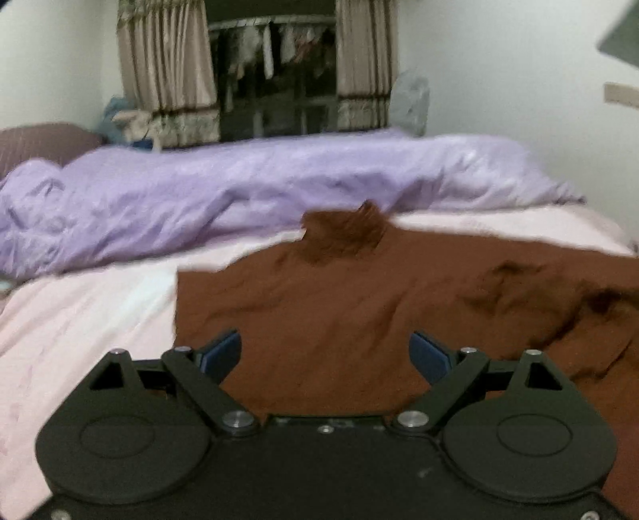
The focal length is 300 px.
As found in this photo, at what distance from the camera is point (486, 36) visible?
51.30 inches

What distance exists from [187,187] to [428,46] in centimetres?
235.4

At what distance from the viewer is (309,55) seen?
103.55 inches

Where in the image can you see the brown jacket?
(359,308)

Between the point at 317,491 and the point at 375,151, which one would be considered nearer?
the point at 317,491

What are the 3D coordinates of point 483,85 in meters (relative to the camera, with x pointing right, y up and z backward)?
(1.027, 1.139, -1.516)

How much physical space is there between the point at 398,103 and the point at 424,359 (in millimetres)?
2628

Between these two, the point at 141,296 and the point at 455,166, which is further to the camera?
the point at 455,166

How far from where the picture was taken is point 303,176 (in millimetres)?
618

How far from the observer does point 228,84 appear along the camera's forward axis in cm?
256.5

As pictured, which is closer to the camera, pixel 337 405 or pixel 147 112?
pixel 337 405

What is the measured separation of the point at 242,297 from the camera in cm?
35.3

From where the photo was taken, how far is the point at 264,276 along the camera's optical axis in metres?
0.39

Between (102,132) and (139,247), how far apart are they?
81.28 inches

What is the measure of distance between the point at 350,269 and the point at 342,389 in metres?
0.20

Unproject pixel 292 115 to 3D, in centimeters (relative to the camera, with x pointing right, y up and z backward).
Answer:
(-36.7, 154.4, -292.3)

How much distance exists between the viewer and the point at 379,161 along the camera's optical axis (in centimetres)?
72.7

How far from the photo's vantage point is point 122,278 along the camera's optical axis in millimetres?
436
